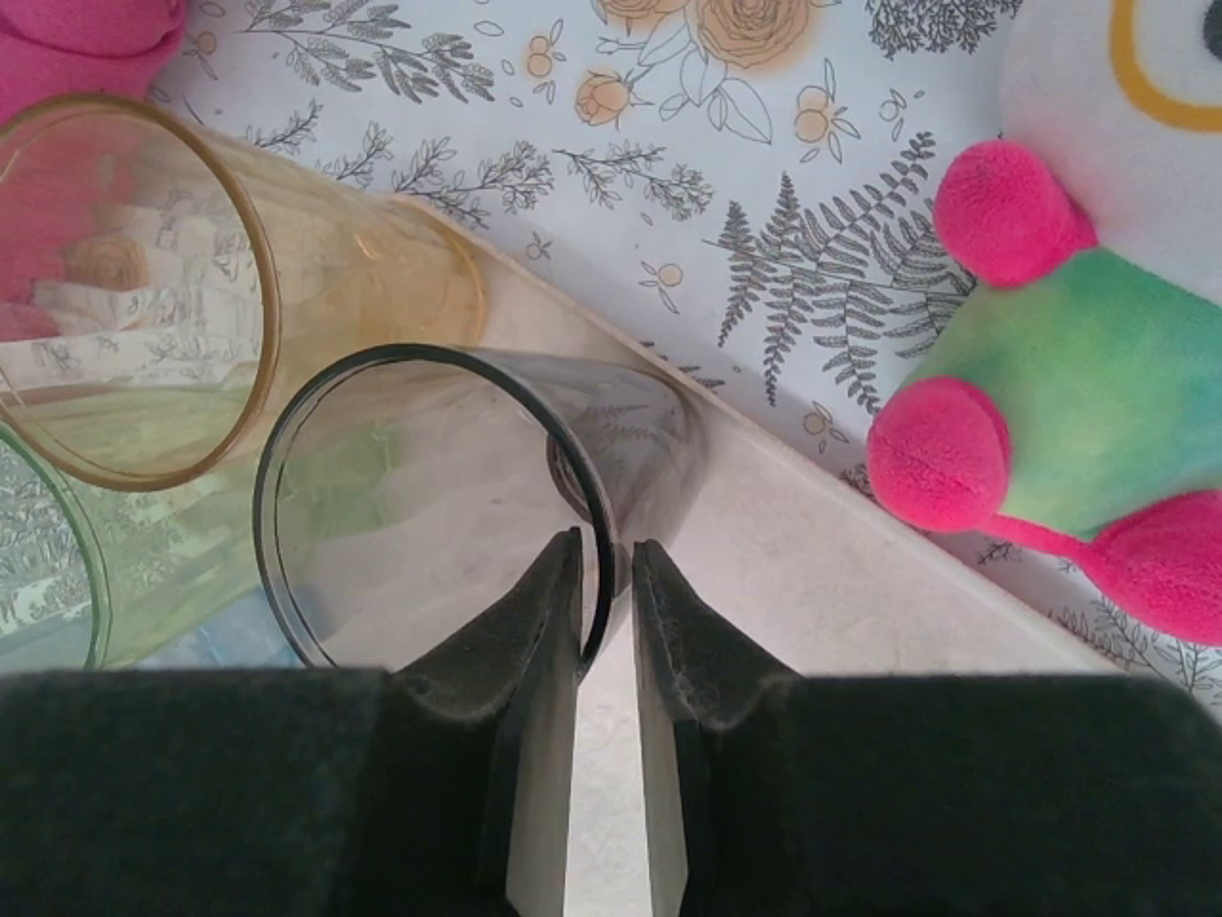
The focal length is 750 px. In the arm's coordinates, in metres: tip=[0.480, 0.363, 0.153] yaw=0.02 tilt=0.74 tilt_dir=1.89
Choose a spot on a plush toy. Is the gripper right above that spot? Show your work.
Plush toy: at (1089, 383)
Spot straight below the gripper: (697, 458)
Error right in the picture ≈ 0.105 m
Error up in the picture ≈ 0.031 m
Picture right, in the arm's axes = (cos(yaw), sin(yaw)) = (cos(0.02), sin(0.02)) = (1.000, 0.020)
Picture up, in the arm's axes = (-sin(yaw), cos(yaw)) = (-0.020, 1.000)
Move = error right * picture right + error up * picture up = 0.105 * (1.000, 0.020) + 0.031 * (-0.020, 1.000) = (0.104, 0.033) m
Target = tip + move = (0.480, 0.363) + (0.104, 0.033) = (0.584, 0.396) m
Distance to move = sqrt(0.104^2 + 0.033^2) = 0.109 m
Lined up (within 0.02 m)? 0.109 >= 0.02, so no
